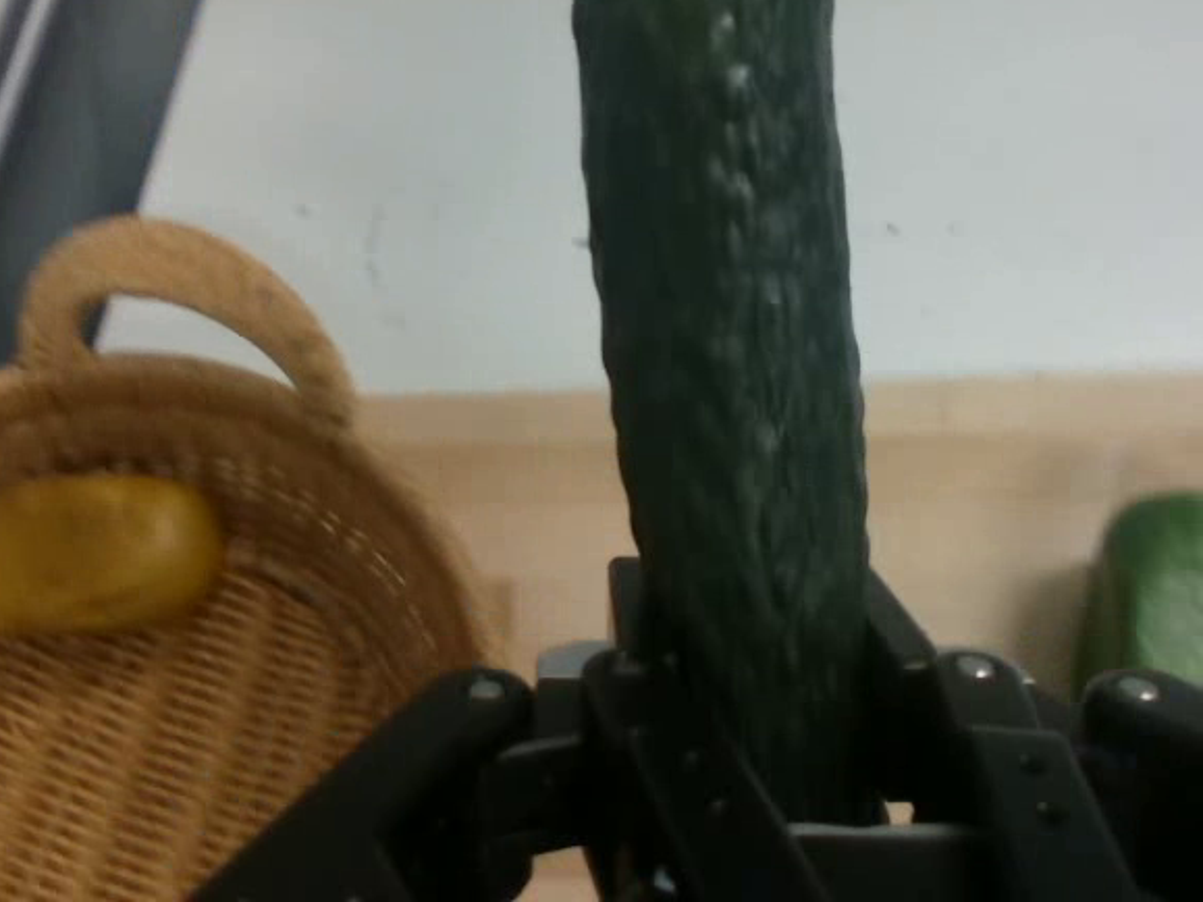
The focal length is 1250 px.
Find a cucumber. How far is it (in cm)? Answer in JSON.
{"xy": [726, 383], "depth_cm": 13.6}
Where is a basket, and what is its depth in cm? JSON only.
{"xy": [104, 738], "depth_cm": 41.0}
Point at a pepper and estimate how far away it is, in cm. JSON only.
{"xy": [1145, 593], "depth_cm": 33.4}
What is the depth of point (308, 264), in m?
0.483
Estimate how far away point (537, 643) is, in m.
0.411
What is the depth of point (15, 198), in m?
0.526
